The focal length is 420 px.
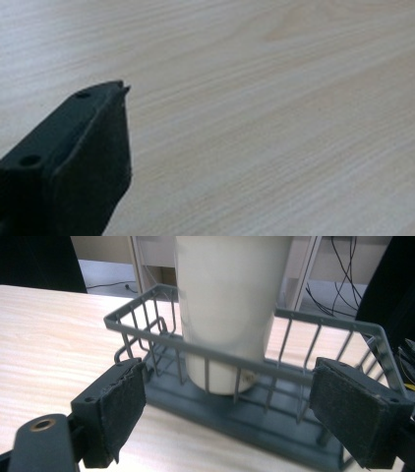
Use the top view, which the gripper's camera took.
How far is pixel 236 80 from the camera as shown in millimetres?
233

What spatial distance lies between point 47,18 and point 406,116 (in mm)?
224

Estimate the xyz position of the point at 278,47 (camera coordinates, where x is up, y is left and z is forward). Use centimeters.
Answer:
(4.4, -4.5, 25.8)

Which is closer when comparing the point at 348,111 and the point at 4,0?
the point at 348,111

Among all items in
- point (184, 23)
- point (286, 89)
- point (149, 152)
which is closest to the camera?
point (149, 152)

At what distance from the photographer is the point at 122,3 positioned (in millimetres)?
292

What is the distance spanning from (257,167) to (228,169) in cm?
1.3

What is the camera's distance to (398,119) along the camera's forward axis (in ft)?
0.701

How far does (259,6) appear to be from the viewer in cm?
29.7

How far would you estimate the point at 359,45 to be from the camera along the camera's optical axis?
10.43 inches

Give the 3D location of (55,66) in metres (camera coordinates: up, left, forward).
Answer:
(0.028, 0.082, 0.235)

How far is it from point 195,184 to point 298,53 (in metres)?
0.118

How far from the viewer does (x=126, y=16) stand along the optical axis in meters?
0.279

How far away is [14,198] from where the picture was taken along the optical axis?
67mm

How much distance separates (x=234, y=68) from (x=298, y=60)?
1.59 inches

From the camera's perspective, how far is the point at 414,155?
195 mm

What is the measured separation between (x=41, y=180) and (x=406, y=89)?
0.718 feet

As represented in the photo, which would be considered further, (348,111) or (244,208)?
(348,111)

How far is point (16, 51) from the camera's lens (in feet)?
0.803

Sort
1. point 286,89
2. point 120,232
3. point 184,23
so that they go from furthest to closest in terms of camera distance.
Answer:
1. point 184,23
2. point 286,89
3. point 120,232

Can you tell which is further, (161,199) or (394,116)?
(394,116)

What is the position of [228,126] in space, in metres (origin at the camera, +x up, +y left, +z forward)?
(-0.004, -0.011, 0.206)

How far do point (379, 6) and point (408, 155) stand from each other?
0.514 ft
